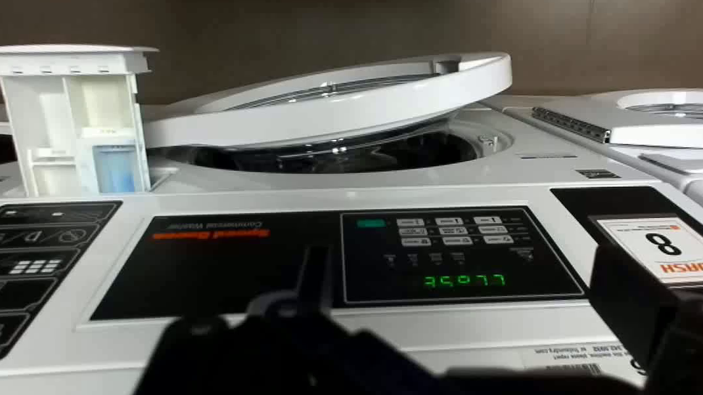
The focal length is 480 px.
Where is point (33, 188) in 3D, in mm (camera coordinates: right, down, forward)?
(-318, -9, 497)

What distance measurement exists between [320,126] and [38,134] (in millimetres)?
278

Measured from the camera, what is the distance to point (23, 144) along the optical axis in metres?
0.49

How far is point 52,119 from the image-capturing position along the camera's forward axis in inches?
19.11

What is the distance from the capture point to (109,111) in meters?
0.49

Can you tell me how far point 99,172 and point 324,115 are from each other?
234mm

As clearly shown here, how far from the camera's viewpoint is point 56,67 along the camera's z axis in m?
0.45

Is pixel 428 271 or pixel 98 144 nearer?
pixel 428 271

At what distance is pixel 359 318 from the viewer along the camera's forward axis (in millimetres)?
295

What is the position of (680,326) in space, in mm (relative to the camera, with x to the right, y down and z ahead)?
(73, 29, 103)

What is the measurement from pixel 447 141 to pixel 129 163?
46.4cm

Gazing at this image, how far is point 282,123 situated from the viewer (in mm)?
532

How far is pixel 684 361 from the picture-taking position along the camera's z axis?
0.285 feet

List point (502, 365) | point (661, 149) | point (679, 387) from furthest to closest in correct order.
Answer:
point (661, 149) → point (502, 365) → point (679, 387)

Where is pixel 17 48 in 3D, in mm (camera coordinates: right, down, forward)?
(-298, -133, 446)

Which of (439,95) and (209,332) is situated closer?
(209,332)

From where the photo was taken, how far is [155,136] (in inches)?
22.26

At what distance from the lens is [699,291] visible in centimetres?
31.5

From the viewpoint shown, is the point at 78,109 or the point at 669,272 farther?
the point at 78,109

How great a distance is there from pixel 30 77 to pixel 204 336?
0.48 meters

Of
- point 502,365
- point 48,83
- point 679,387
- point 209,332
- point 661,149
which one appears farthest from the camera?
point 661,149

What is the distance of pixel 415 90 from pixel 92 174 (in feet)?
1.14

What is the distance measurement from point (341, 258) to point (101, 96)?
30.1 centimetres
